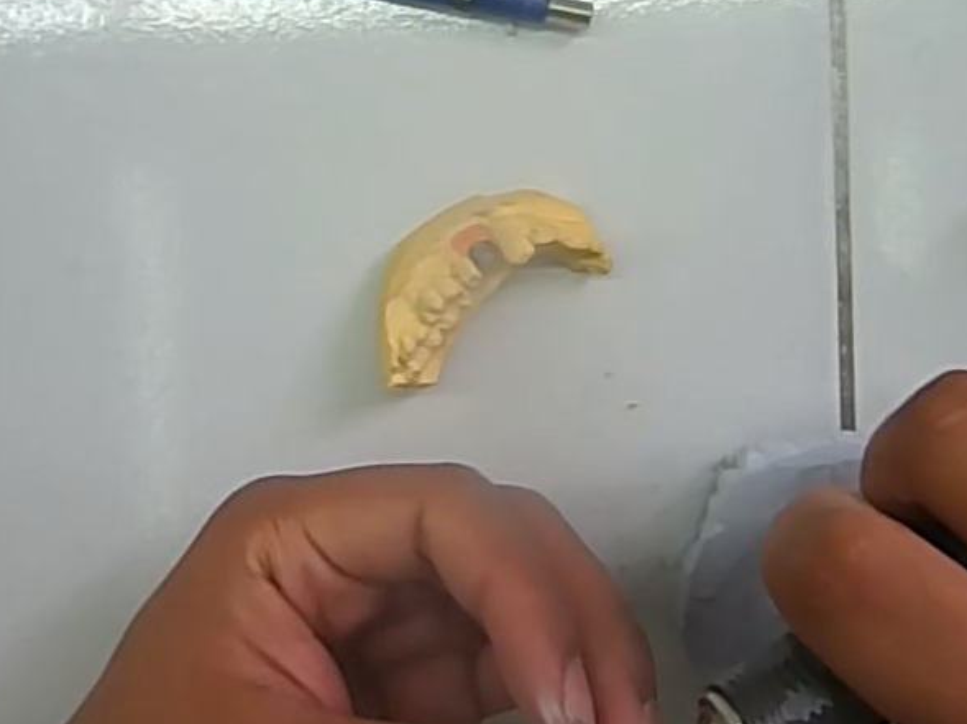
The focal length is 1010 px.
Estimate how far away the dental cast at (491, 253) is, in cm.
23.1
